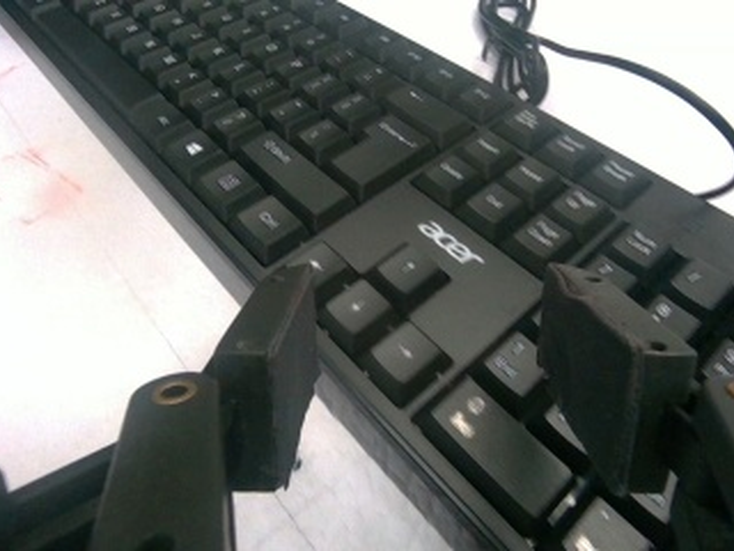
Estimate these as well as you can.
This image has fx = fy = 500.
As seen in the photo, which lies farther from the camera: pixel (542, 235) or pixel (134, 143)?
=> Pixel (134, 143) is the farther one.
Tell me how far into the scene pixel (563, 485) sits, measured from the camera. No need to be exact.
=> Roughly 4 inches.
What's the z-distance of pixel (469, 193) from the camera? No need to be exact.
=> Looks like 7 inches.
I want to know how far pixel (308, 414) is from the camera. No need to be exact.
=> Looks like 5 inches.
